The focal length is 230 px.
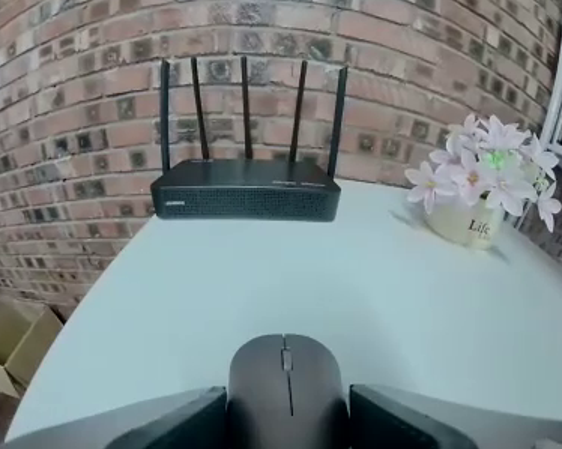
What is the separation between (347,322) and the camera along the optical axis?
0.507 feet

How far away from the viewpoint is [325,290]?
18.5cm

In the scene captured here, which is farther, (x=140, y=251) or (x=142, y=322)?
(x=140, y=251)

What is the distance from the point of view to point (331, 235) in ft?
0.91

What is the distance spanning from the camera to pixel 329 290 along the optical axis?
18.6 cm

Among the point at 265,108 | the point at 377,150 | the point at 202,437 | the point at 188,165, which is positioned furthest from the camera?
the point at 377,150

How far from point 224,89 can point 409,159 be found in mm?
442

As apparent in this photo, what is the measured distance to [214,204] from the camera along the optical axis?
11.11 inches

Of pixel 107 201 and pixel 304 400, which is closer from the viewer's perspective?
pixel 304 400

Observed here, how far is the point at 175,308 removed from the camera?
15.4cm

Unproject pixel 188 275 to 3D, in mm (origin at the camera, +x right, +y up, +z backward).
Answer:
(-82, -43, -190)

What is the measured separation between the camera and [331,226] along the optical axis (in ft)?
0.99

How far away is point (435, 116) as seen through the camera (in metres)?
0.47

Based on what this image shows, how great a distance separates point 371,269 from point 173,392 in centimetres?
20.3

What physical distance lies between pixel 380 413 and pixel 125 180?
2.113 feet

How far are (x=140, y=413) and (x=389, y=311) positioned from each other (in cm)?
18.1

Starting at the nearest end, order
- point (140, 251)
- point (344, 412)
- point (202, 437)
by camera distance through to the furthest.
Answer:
point (202, 437)
point (344, 412)
point (140, 251)

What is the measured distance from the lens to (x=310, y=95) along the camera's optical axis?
1.506 feet

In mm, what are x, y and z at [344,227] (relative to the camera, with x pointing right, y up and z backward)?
(85, -2, -299)

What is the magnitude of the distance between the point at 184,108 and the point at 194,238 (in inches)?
13.91

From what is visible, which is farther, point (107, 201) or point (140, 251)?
point (107, 201)

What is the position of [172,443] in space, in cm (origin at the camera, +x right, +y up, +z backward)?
(-3.9, -7.2, -5.0)

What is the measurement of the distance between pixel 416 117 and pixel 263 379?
1.956 ft
